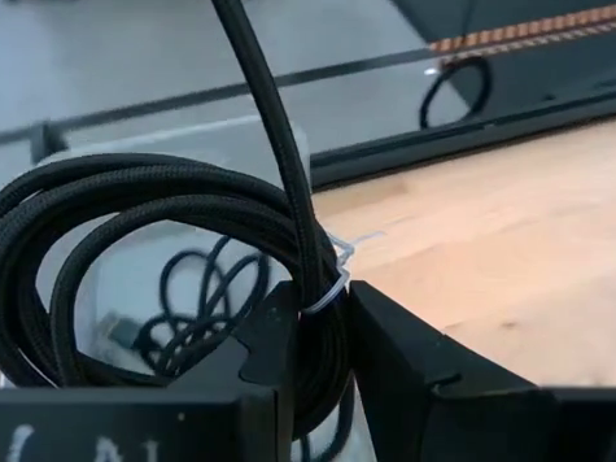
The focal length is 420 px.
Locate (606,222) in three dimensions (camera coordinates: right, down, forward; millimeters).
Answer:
(205, -6, 300)

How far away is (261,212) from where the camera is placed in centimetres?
9.7

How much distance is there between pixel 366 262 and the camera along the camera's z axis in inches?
10.73

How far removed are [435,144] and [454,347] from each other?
10.52 inches

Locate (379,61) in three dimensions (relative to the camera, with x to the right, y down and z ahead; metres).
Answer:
(0.281, -0.672, 1.689)

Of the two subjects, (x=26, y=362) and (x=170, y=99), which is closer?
(x=26, y=362)

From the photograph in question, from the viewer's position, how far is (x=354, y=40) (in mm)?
1776

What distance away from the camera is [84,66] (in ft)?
5.299

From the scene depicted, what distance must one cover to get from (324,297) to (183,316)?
0.168 meters

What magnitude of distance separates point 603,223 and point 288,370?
308 mm

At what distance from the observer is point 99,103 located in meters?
1.504

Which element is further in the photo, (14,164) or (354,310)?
(14,164)

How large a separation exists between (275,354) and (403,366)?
0.020 meters

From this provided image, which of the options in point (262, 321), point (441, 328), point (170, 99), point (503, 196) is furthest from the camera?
point (170, 99)

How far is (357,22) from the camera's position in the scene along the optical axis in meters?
1.845

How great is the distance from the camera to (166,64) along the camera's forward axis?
164.4 centimetres

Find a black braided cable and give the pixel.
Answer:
(106, 230)

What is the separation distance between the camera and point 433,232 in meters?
0.288
